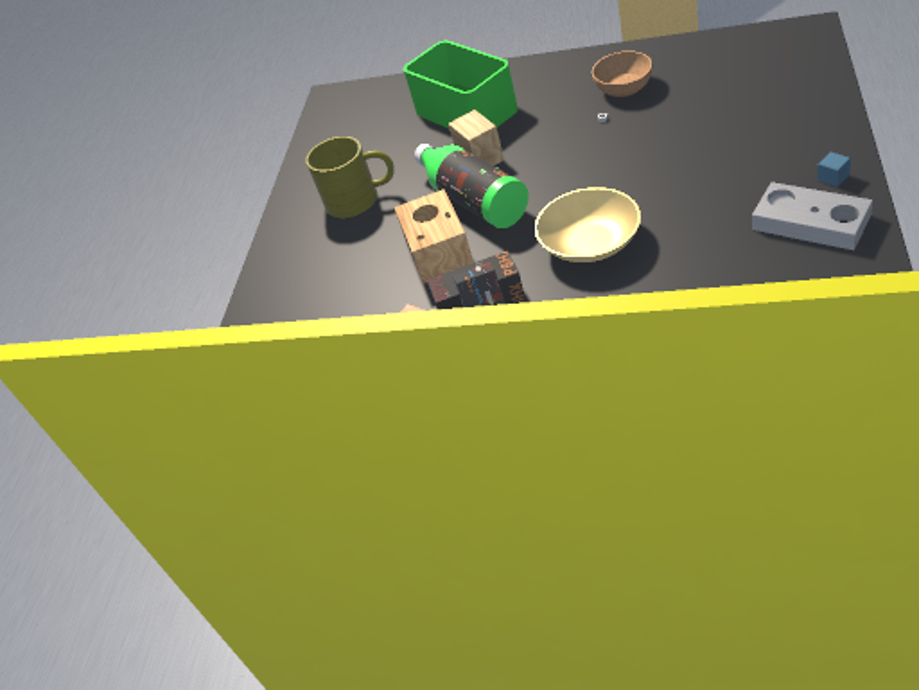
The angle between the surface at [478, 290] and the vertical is 19°.
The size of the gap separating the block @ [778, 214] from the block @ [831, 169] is 38 millimetres.
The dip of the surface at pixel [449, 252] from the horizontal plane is 90°.
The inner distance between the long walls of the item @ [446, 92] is 85 millimetres.
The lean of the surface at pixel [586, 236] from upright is 90°.
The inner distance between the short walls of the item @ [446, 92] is 144 millimetres.
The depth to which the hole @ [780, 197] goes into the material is 8 millimetres.
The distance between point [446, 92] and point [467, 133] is 106 millimetres.
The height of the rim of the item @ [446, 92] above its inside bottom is 75 millimetres.
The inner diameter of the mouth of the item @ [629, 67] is 83 millimetres.
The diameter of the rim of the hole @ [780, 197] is 32 millimetres.
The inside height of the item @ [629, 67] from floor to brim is 29 millimetres.
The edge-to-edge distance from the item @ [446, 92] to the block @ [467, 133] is 15 millimetres.
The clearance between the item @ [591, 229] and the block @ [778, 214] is 131 millimetres.
